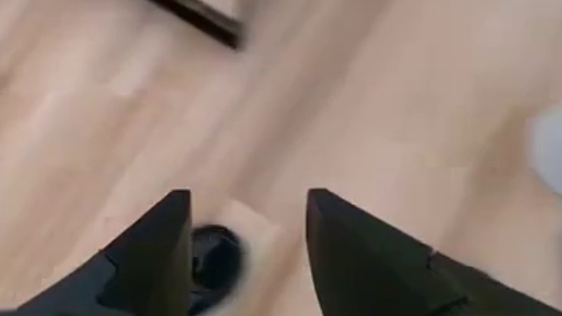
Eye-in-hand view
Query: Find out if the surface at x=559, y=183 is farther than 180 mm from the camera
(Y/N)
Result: Y
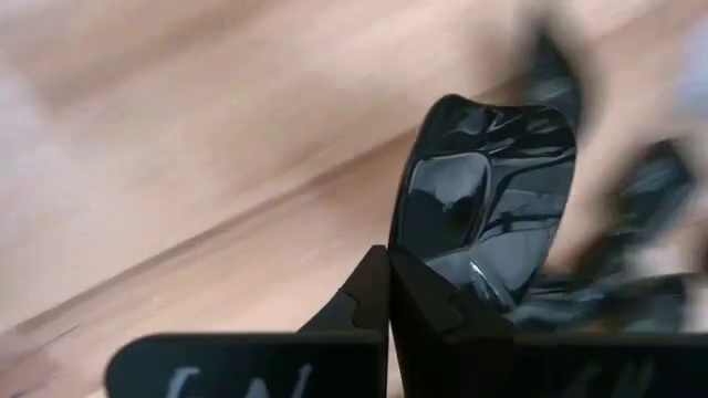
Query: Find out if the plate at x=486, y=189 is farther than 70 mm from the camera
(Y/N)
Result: Y
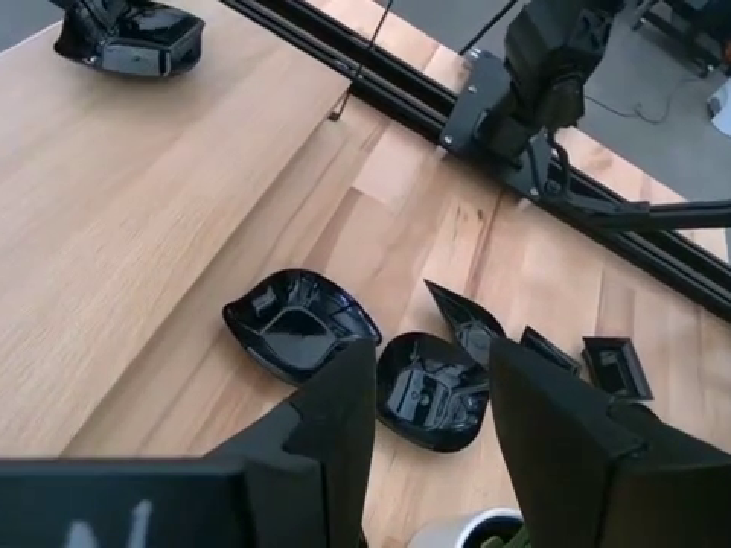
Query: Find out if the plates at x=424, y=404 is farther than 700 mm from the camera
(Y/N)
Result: N
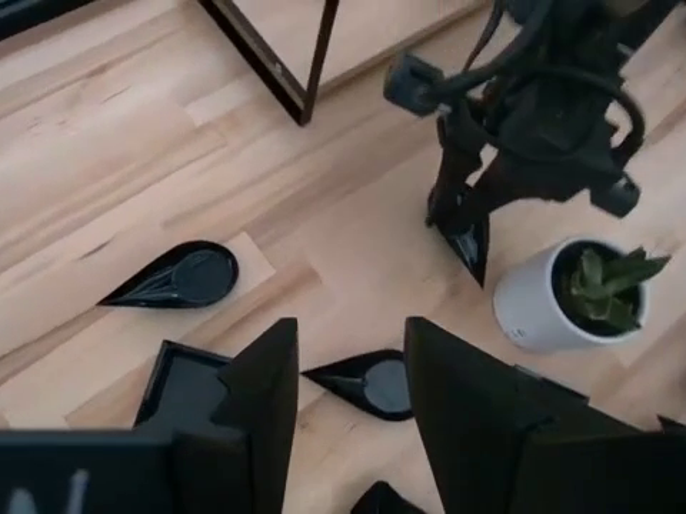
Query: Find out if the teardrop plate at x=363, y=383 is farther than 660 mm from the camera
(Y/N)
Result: N
